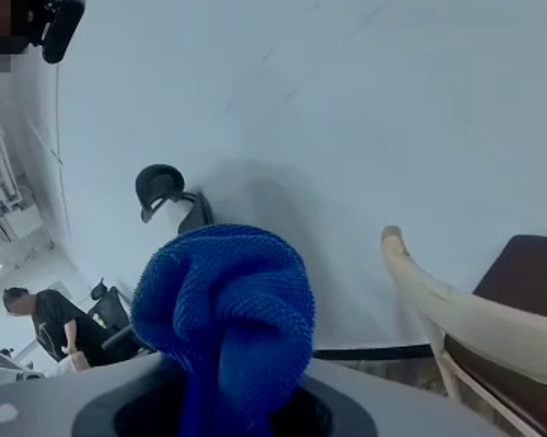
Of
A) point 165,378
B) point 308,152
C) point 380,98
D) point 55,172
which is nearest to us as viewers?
point 165,378

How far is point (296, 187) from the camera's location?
0.657m

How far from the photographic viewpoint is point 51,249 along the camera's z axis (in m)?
3.701

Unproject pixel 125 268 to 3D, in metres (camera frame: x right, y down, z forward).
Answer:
(-1.326, 0.444, 1.759)

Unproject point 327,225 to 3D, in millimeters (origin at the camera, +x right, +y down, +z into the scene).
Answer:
(158, 18, 670)

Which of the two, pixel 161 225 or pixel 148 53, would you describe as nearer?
pixel 148 53

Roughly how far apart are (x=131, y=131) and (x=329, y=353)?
4.315 ft

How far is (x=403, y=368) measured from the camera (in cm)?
70.7

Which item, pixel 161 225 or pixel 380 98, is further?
pixel 161 225

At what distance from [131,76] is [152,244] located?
92.8cm

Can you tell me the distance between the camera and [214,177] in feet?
2.522

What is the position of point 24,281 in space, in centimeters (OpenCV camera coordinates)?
(-544.6, 127.9, 314.2)

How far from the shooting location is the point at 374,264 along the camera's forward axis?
0.658m

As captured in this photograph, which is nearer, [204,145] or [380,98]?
[380,98]

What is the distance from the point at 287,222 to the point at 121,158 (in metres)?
0.880

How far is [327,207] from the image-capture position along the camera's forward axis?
64.4 cm

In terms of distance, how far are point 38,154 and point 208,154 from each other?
224.8 cm

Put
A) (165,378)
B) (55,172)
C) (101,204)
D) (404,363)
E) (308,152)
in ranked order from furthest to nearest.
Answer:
(55,172), (101,204), (404,363), (308,152), (165,378)

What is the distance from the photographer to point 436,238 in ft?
1.762

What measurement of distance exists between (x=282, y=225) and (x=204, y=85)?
0.492 metres

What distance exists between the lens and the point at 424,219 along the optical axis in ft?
1.749

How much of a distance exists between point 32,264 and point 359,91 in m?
6.408

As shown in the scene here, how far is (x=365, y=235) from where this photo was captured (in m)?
0.630
